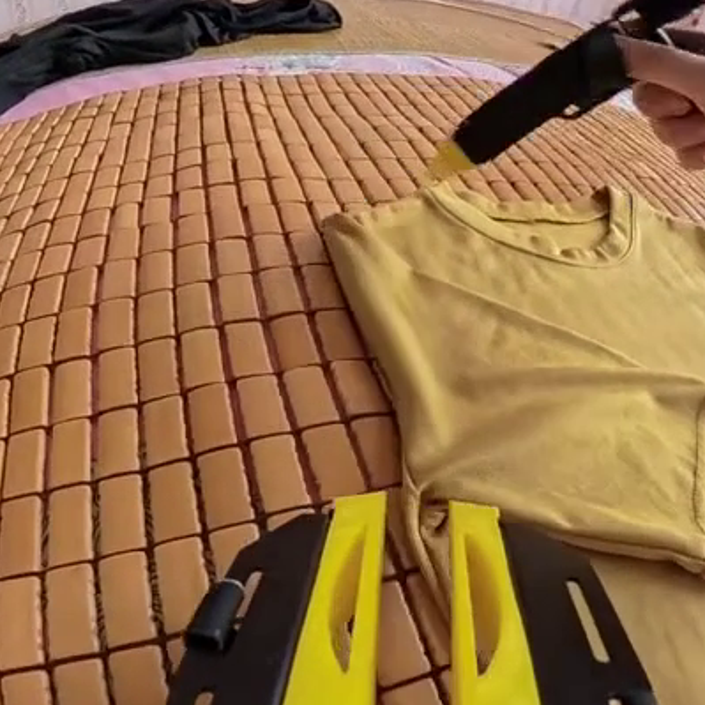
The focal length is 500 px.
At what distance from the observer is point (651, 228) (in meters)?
0.428

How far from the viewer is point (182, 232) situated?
341mm

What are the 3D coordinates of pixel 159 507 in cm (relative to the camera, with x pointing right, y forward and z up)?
(-8.5, 20.2, -6.2)

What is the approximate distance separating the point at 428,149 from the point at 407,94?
18.0 centimetres

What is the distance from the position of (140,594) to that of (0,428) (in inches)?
5.10

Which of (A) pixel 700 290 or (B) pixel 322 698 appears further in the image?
(A) pixel 700 290

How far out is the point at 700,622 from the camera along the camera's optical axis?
0.169 metres

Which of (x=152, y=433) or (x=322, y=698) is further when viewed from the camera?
(x=152, y=433)

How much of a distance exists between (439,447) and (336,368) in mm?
69

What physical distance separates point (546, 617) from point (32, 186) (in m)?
0.515

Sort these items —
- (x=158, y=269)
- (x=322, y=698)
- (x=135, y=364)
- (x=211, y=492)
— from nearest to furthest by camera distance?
1. (x=322, y=698)
2. (x=211, y=492)
3. (x=135, y=364)
4. (x=158, y=269)

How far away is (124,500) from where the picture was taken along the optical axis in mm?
204

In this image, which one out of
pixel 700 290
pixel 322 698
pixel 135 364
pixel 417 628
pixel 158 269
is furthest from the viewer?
pixel 700 290

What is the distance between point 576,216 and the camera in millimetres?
418

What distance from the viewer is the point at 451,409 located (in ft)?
0.814

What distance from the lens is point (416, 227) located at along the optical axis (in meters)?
0.368

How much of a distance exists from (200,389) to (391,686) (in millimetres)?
167

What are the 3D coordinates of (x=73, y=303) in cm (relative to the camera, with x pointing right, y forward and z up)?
(-17.2, 29.1, 3.9)

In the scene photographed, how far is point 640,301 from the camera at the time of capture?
0.342 meters

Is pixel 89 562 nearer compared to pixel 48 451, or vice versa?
pixel 89 562

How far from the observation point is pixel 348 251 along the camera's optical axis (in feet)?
1.055

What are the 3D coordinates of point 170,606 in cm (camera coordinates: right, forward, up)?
(-7.4, 16.9, -9.3)

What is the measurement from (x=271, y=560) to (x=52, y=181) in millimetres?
461
